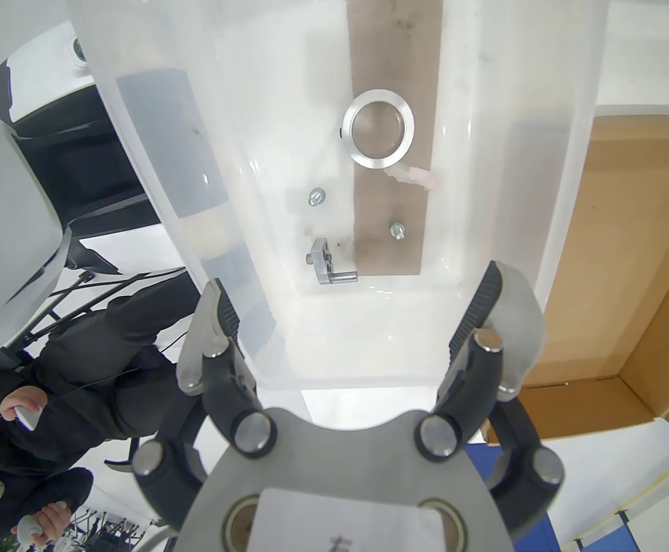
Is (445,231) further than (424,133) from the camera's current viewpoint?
Yes

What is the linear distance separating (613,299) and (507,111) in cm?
22.8

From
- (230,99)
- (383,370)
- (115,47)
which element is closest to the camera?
(115,47)

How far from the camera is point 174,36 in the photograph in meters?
0.15

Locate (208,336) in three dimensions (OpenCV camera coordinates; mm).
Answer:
(-50, 27, 89)

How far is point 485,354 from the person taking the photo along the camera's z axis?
0.08m

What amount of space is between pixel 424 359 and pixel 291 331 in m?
0.17

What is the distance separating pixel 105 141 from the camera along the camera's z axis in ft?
1.63

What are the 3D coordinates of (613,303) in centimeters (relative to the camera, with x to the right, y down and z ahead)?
(27.9, 4.2, 24.8)

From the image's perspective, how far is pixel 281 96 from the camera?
171 mm

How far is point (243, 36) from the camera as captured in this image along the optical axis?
15.2cm

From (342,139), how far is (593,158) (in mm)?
186

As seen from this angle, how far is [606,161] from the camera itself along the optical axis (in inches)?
7.01

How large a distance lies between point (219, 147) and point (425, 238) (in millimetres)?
186

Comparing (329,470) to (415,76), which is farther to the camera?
(415,76)

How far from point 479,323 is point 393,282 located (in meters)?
0.16

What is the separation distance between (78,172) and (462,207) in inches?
28.68

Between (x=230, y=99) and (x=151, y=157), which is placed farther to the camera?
(x=230, y=99)

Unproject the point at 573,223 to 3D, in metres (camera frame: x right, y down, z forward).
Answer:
(0.191, -0.033, 0.205)

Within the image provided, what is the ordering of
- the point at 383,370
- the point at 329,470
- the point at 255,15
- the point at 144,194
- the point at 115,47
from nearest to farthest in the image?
the point at 329,470 < the point at 115,47 < the point at 255,15 < the point at 383,370 < the point at 144,194

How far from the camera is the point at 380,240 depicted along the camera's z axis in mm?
227

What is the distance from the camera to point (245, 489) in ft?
0.16

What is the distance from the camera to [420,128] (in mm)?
181
